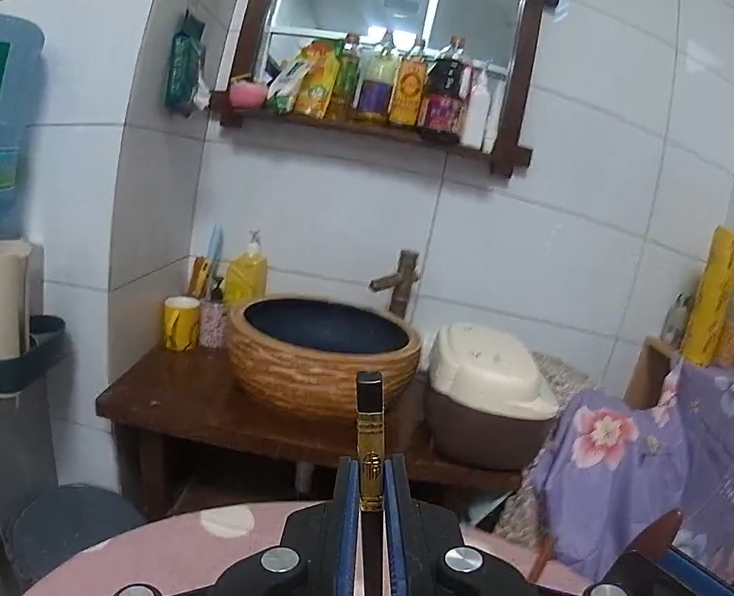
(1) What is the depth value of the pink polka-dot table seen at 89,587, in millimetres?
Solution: 357 millimetres
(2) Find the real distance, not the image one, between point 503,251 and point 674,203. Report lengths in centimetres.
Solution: 54.8 centimetres
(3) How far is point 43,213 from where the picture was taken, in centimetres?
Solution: 71.4 centimetres
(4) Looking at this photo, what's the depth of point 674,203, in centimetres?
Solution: 109.4 centimetres
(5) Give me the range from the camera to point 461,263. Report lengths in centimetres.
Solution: 114.8 centimetres
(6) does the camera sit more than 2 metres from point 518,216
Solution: nope
